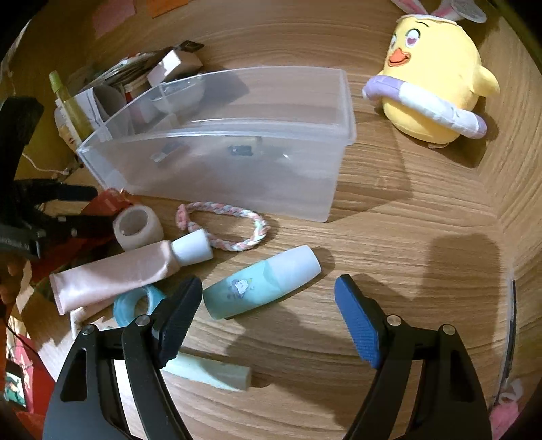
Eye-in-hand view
Quick check: how far is the pale green stick located at (207, 372) from pixel (211, 276) (cm)?
6.5

Is the distance from the camera to the pink tube located at (125, 271) greater than the distance to the pale green stick located at (207, 372)?
Yes.

Report the point-to-point distance between the pink tube located at (125, 271) and pixel (370, 241). [cm]
17.1

